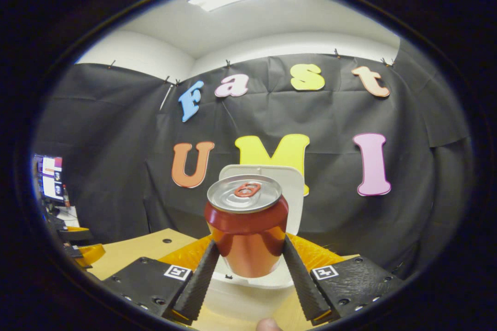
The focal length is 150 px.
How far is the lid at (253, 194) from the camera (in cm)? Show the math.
Physical span ≈ 5.3 cm
Opposite edges: (207, 194), (281, 194)
Apparent span = 281 − 207 = 74 px
Depth = focal length × physical span / apparent span = 150 × 5.3 / 74 = 10.7 cm
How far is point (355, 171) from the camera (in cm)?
48.8
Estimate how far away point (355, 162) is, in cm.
49.2
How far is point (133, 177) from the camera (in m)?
0.80
